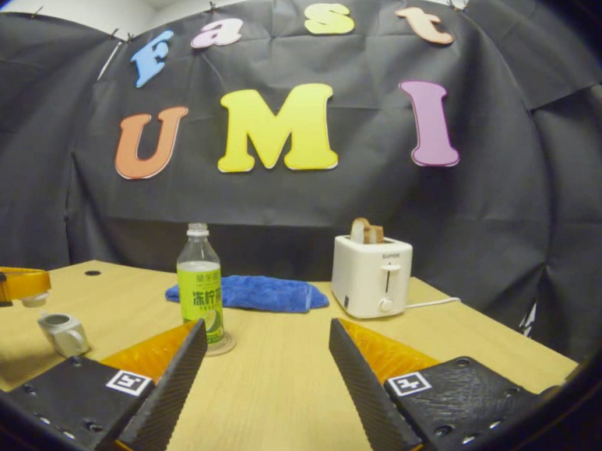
nearer item, the blue towel near (248,292) vs the coaster near (223,347) - The coaster.
farther object (point (114,372) | point (414,222)) - Point (414,222).
point (83,225) distance to camera - 81.4cm.
the coaster near (223,347)–the blue towel near (248,292) distance - 20.8cm.
more distant: point (162,338) or point (336,245) - Point (336,245).
depth of point (61,237) - 76.4cm.
Euclidean distance point (114,372) to point (336,245) - 56.7cm.
camera-to-point (383,194) distance - 63.8cm.
